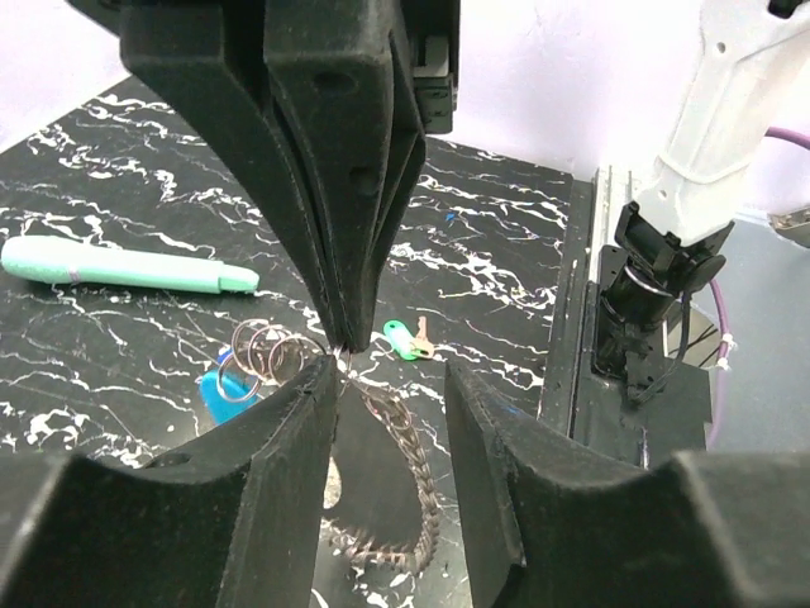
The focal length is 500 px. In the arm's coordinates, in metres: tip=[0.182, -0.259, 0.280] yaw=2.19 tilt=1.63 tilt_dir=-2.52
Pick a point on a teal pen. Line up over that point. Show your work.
Teal pen: pixel (55, 260)
Where the gripper would land: (357, 595)
Gap right in the picture: about -0.299 m
Gap up in the picture: about 0.259 m
Picture right, in the arm's axes = (cos(yaw), sin(yaw)) = (cos(2.19), sin(2.19)) = (-0.580, 0.814)
Picture up, in the arm's axes = (-sin(yaw), cos(yaw)) = (-0.814, -0.580)
Move = gap right * picture right + gap up * picture up = -0.299 * (-0.580, 0.814) + 0.259 * (-0.814, -0.580) = (-0.037, -0.394) m
New position = tip + move = (0.182, -0.259) + (-0.037, -0.394) = (0.145, -0.653) m
Distance to move = sqrt((-0.037)^2 + (-0.394)^2) = 0.396 m
Already lined up (within 0.02 m)? 0.396 >= 0.02, so no
